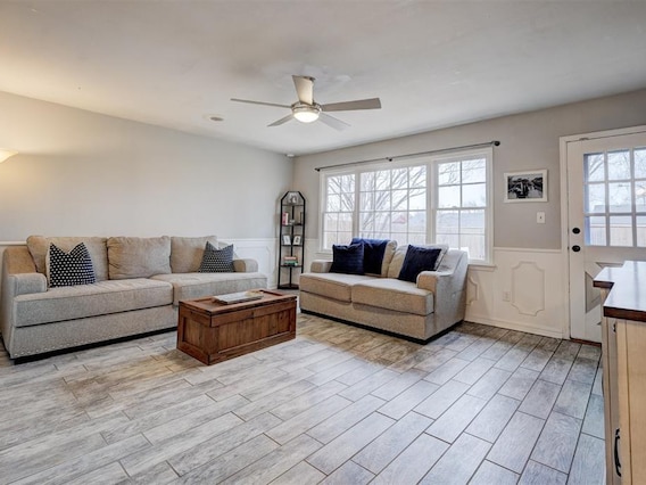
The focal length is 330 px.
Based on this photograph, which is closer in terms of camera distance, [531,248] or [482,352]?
[482,352]

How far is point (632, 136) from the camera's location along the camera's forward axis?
2.98 meters

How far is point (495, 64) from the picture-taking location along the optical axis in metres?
2.58

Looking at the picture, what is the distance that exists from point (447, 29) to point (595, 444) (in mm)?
2577

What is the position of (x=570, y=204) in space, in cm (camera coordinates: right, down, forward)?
(251, -39, 328)

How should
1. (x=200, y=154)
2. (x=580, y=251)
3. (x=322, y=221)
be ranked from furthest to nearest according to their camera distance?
1. (x=322, y=221)
2. (x=200, y=154)
3. (x=580, y=251)

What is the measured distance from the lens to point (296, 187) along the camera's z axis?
241 inches

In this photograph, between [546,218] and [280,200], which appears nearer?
[546,218]

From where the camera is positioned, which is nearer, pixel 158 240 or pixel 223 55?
pixel 223 55

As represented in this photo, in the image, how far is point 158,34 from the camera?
232 centimetres

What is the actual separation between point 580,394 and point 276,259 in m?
4.65

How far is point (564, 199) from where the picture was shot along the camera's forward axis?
330 centimetres

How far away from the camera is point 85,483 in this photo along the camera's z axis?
139cm

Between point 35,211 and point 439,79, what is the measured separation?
4.29 metres

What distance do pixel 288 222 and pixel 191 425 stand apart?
4.31 meters

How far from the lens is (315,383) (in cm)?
233

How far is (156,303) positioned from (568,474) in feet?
10.9

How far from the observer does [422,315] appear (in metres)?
3.09

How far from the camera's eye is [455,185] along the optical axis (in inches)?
163

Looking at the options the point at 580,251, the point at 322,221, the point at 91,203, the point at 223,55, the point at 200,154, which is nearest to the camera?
the point at 223,55

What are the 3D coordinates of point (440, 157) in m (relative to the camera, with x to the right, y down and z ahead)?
(1.52, -1.10, 4.21)

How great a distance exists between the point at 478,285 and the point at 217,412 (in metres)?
3.19

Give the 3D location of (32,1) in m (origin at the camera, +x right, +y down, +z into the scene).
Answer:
(-1.77, -1.46, 2.01)
